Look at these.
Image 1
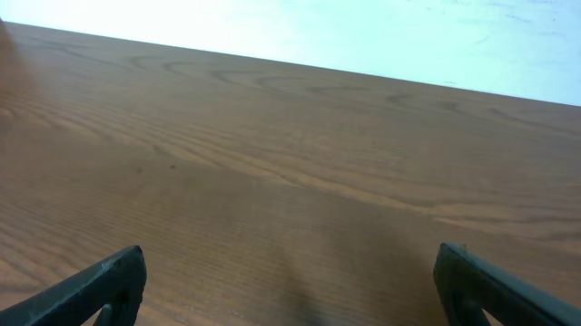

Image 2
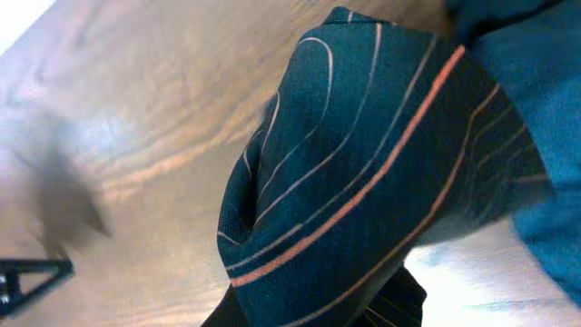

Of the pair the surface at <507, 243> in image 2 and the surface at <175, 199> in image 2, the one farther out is the surface at <175, 199> in image 2.
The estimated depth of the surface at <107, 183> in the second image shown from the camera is 40.6 cm.
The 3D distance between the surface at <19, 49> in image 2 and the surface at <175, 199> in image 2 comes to 42.2 cm.
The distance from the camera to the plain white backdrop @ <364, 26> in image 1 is 53.6 cm.
